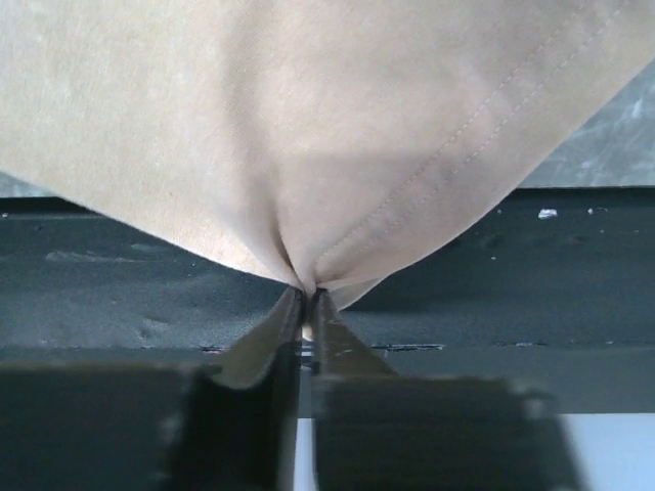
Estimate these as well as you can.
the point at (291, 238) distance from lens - 5.0 inches
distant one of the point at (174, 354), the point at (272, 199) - the point at (174, 354)
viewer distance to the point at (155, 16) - 3.7 inches
